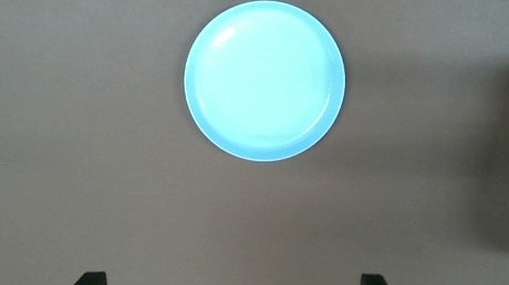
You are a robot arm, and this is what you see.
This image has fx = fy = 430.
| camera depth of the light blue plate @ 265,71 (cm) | 50.3 |
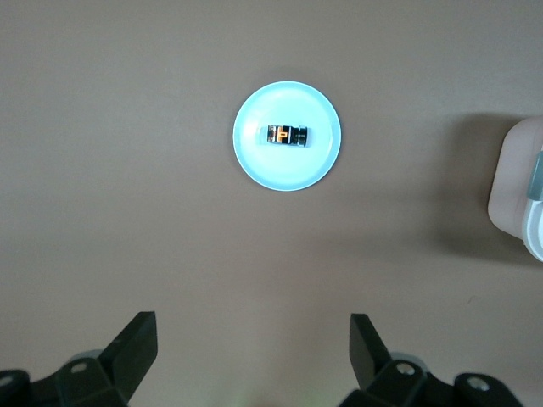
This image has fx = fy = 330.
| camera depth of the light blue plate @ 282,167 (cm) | 58.5 |
